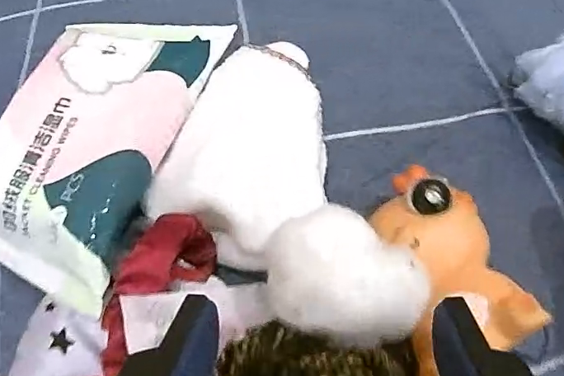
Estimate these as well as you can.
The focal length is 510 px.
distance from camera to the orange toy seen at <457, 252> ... 6.3 inches
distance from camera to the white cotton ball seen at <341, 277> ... 5.0 inches
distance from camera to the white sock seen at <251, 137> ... 7.0 inches
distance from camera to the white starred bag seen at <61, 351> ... 5.5 inches
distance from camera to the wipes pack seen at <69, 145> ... 6.6 inches
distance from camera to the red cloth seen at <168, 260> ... 6.2 inches
